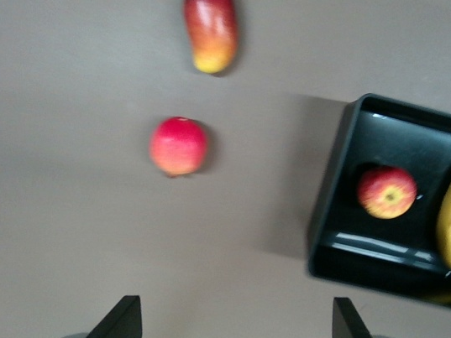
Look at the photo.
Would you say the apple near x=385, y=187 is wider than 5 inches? no
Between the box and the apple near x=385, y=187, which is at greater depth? the box
